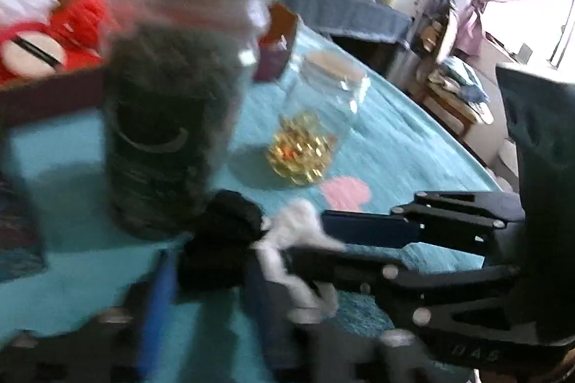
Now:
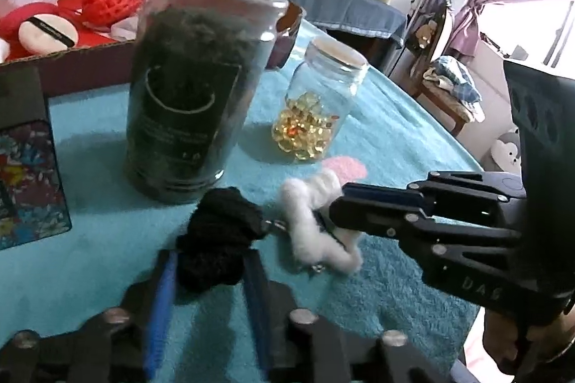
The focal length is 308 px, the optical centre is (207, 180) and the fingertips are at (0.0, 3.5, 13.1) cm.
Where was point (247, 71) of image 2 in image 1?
[224, 98]
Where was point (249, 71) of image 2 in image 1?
[227, 98]
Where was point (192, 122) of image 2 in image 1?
[163, 160]
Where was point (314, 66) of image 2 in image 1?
[309, 82]
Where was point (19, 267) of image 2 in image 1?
[0, 303]
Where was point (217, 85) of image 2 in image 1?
[187, 117]
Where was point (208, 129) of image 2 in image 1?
[181, 166]
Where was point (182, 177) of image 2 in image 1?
[159, 215]
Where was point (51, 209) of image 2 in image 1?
[23, 251]
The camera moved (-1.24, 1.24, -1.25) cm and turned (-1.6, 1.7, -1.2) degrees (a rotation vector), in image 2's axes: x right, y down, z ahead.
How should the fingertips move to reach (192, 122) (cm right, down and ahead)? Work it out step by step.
Same point in image 1: (163, 160)
Lens distortion: small
With the camera's turn undone = (163, 160) rotated by (1.6, -1.7, 1.2) degrees = (154, 150)
Shift in x = 154 − 192 = -38 px
Pixels from centre = 154 − 207 = -53 px
Depth = (focal length × move right − pixels from centre × move ahead) / shift = (308 × (-1.24) − (-53) × (-1.25)) / (-38) = (-381.92 − 66.25) / (-38) = -448.17 / (-38) = 11.8 cm
Right of the camera = (x − centre x) × depth / focal length = (192 − 207) × 11.8 / 308 = -0.6 cm
Down from the camera = (y − centre y) × depth / focal length = (122 − 180) × 11.8 / 308 = -2.2 cm
From the fingertips = (right, down, depth) − fingertips = (-0.6, -2.2, 11.8) − (0.0, 3.5, 13.1) = (-0.6, -5.7, -1.3) cm
Between the fingers? no
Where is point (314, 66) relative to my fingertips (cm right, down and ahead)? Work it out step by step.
Same point in image 1: (309, 82)
Lens distortion: too large to triangulate
Estimated depth ≈ 16.6 cm
Right of the camera ≈ 6.3 cm
Down from the camera ≈ -6.8 cm
From the fingertips = (right, down, depth) − fingertips = (6.3, -6.8, 16.6) − (0.0, 3.5, 13.1) = (6.3, -10.3, 3.5) cm
Between the fingers? no
